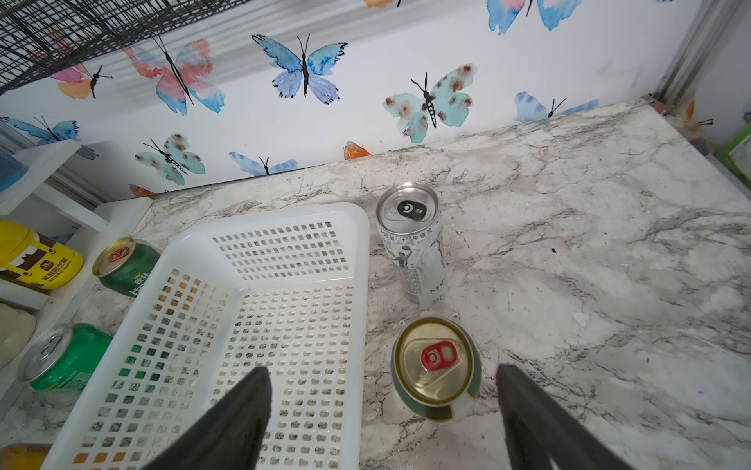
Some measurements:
Input: How far away from the fingertips is the silver can @ [408, 209]? I need it in cm. A rough figure will do. Use a full sentence.
Output: Measured from the fingertips, the silver can @ [408, 209] is 14 cm away.
Input: Tell me how far the end effector's fingertips are from the gold-topped green can @ [436, 366]. I need it in cm. A rough figure will do. Use a full sentence.
Output: Measured at the fingertips, my distance to the gold-topped green can @ [436, 366] is 10 cm.
Input: Estimate the left/right move needed to align the gripper with the white basket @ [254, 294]. I need it in cm. A rough figure will do. Use a full sentence.
Output: The side offset from the fingertips to the white basket works out to 18 cm left.
Input: What's the z-distance of the dark green can @ [123, 265] from the camera? I need it in cm. A rough figure will do. Use a full sentence.
Output: From where the picture was taken, the dark green can @ [123, 265] is about 32 cm away.
Input: Would the gripper still be short of the white basket after advancing 44 cm in the direction it points?
Output: no
Input: Sideways move to line up with the dark green can @ [123, 265], please. I need it in cm. A rough figure will do. Use a full sentence.
Output: Lining my fingers up with the dark green can @ [123, 265] takes a sideways move of 31 cm left.
